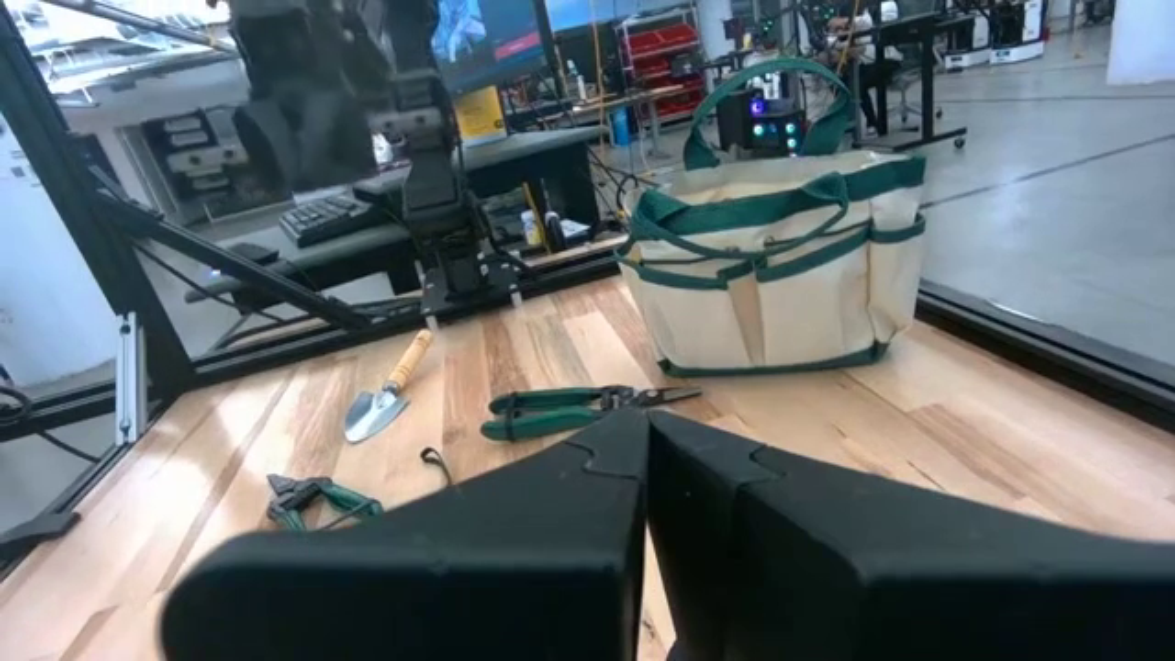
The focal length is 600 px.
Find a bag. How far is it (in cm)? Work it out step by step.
Location: (768, 256)
Edges: (632, 217), (920, 217)
Size in pixels = 920 - 632 = 288 px
Actual size: about 19.2 cm
Depth = focal length * actual size / size in pixels = 600 * 19.2 / 288 = 40.0 cm
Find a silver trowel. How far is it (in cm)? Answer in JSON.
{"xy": [377, 406], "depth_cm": 53.7}
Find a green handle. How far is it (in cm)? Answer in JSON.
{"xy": [557, 421], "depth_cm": 45.3}
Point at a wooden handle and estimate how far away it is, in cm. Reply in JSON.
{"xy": [423, 342], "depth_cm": 62.8}
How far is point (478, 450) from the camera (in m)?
0.454
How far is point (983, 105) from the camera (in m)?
5.206
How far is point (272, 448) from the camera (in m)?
0.525
